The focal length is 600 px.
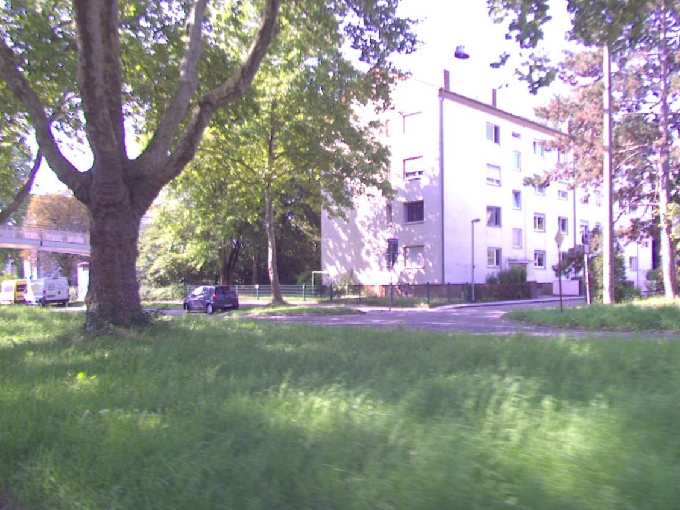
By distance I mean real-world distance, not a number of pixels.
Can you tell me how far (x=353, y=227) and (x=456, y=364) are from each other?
35.2 meters

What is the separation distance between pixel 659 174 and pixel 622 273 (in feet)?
15.0

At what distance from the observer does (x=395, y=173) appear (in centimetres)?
3909

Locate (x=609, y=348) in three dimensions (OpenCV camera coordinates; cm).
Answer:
(308, 104, 663)

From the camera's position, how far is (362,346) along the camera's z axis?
8.59 meters

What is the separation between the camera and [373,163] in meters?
34.0

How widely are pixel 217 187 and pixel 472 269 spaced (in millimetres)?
19320

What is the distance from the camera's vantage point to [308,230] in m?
59.9

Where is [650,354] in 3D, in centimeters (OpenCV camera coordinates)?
(367, 115, 684)

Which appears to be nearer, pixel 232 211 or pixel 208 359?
pixel 208 359

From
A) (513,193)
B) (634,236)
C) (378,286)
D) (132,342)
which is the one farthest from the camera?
(513,193)

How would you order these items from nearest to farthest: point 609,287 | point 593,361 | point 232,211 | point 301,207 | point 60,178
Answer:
point 593,361 < point 60,178 < point 609,287 < point 232,211 < point 301,207

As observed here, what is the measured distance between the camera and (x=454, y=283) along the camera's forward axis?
37201mm

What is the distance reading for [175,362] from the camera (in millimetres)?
8186

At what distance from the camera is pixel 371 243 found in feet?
133

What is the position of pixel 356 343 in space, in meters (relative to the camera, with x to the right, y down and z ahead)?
(0.27, 1.37, 9.53)

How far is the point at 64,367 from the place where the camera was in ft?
25.7

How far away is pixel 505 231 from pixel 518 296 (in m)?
6.20

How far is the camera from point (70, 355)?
367 inches

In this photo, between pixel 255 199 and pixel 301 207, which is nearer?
pixel 255 199

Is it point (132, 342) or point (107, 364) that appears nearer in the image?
point (107, 364)

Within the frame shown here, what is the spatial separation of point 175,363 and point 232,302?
25691 millimetres

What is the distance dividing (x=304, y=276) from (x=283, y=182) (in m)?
14.5
